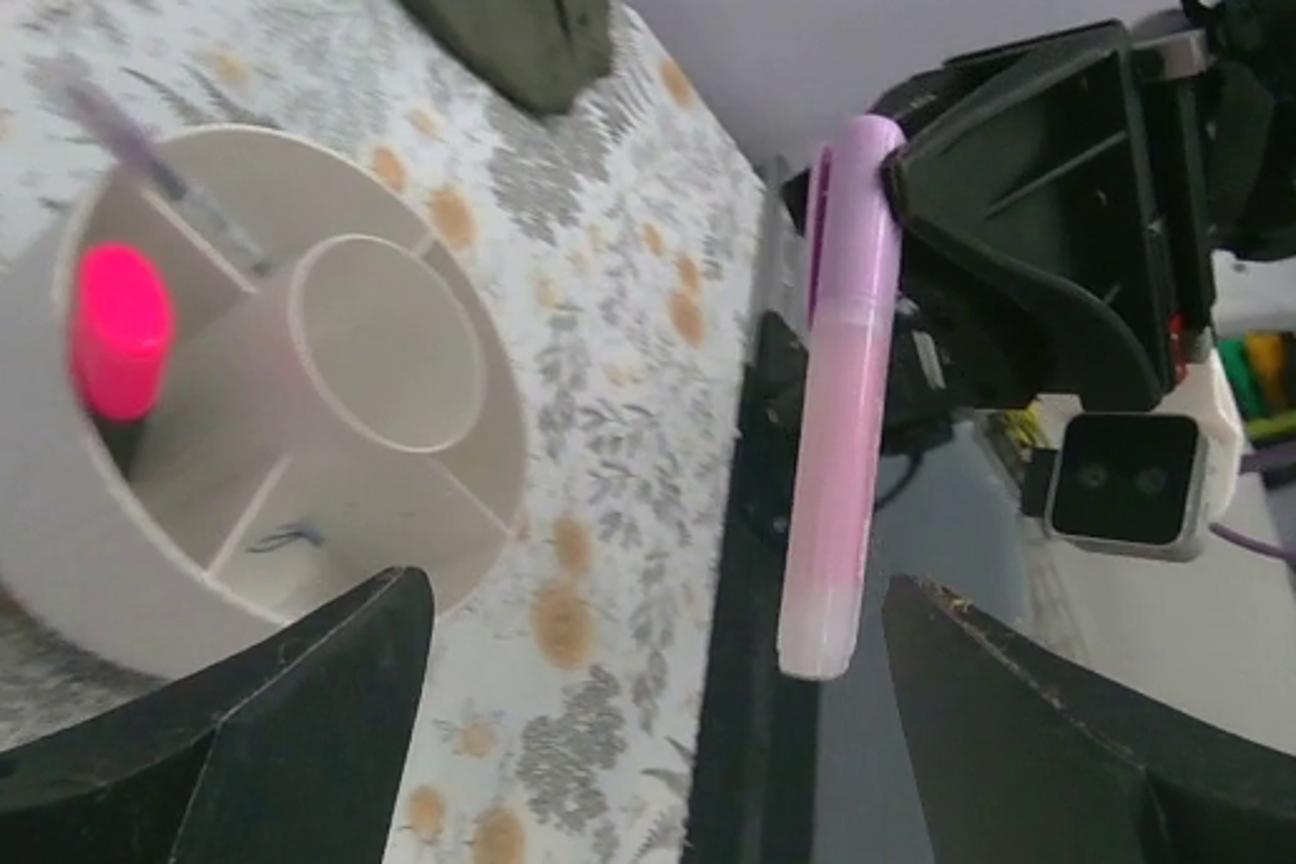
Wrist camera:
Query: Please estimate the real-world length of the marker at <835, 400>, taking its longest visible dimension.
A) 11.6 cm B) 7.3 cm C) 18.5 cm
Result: A
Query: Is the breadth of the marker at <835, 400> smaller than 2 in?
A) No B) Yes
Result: B
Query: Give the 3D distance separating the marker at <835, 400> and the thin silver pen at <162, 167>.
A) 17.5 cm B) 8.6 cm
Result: A
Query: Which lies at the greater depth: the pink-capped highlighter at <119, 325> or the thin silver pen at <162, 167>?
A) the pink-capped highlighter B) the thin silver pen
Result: B
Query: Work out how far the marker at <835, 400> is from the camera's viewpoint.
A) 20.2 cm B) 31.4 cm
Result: A
